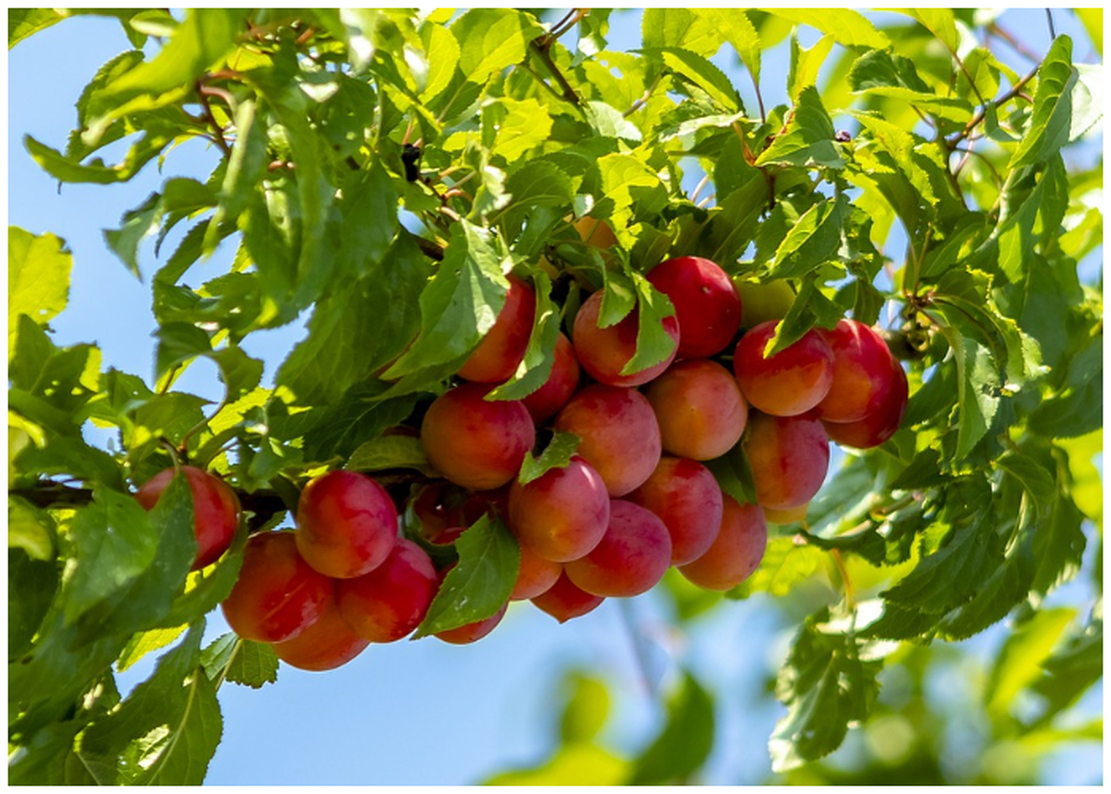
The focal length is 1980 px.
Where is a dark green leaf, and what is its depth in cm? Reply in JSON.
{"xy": [475, 578], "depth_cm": 53.2}
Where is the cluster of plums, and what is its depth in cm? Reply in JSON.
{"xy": [584, 499], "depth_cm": 54.4}
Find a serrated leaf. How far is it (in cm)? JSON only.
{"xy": [161, 724], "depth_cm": 55.3}
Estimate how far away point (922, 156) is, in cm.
60.8
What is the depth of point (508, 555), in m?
0.54
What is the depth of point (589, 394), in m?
0.57
